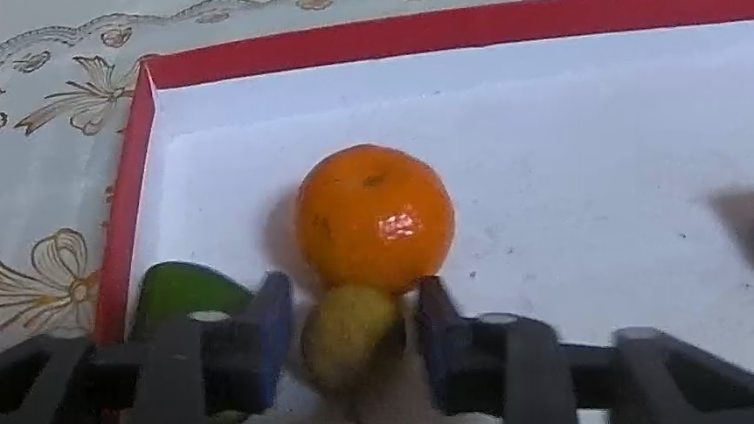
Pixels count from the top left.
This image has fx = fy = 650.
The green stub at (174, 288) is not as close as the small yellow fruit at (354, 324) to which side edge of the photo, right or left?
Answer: right
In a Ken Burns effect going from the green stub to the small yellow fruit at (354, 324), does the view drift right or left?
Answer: right
